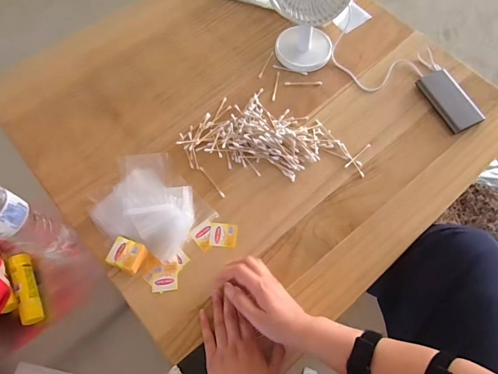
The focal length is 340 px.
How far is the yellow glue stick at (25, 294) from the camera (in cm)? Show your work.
Endpoints: (16, 253), (35, 324)
Physical size ≈ 11.7 cm
Size in pixels = sqrt((35 - 16)^2 + (324 - 253)^2) = 73 px
Distance from the camera = focal length * physical size / size in pixels = 340 * 11.7 / 73 = 54.5 cm
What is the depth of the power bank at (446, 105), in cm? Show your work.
Endpoints: (427, 73), (470, 128)
Physical size ≈ 13.2 cm
Size in pixels = sqrt((470 - 427)^2 + (128 - 73)^2) = 70 px
Distance from the camera = focal length * physical size / size in pixels = 340 * 13.2 / 70 = 64.1 cm
